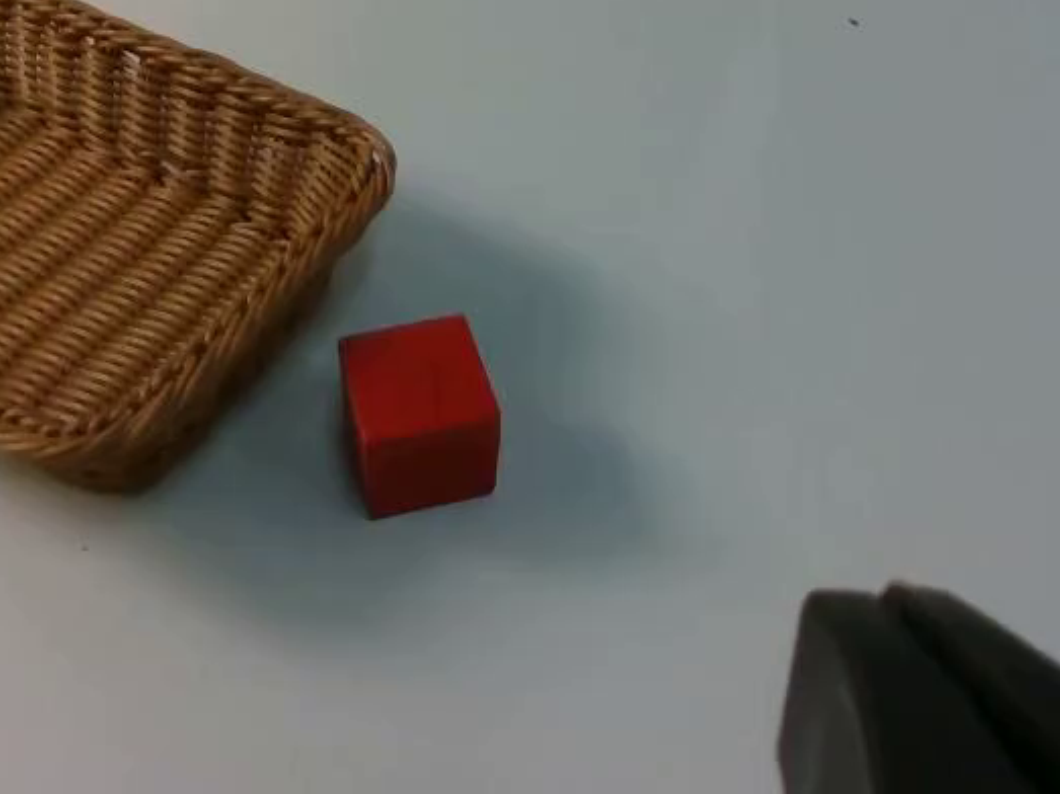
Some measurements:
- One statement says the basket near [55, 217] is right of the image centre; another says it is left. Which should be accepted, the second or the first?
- the second
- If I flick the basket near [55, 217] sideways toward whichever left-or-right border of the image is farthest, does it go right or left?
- right
